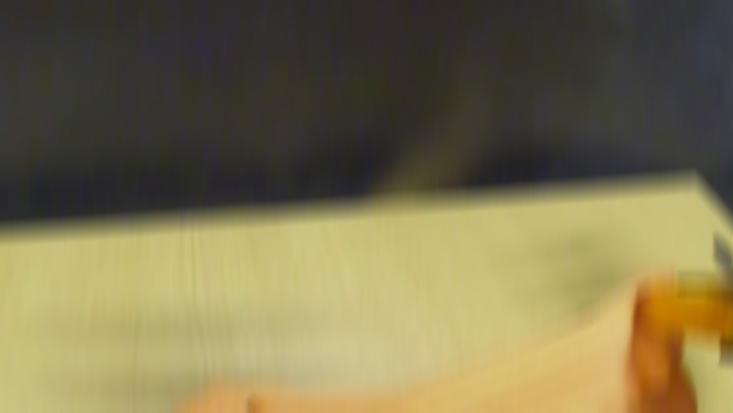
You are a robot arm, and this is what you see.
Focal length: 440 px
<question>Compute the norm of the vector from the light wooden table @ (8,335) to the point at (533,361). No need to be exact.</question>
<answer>13 inches</answer>
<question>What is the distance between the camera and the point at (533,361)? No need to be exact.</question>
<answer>9 inches</answer>
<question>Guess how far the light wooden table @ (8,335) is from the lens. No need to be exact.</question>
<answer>8 inches</answer>
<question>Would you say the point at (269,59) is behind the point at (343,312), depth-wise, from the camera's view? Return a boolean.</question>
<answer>False</answer>
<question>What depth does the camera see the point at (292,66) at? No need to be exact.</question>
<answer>10 inches</answer>
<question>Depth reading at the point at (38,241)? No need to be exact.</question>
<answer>10 inches</answer>
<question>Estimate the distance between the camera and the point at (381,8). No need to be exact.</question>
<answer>10 inches</answer>
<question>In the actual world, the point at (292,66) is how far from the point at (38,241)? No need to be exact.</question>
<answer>9 inches</answer>
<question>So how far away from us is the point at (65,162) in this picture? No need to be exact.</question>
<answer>9 inches</answer>
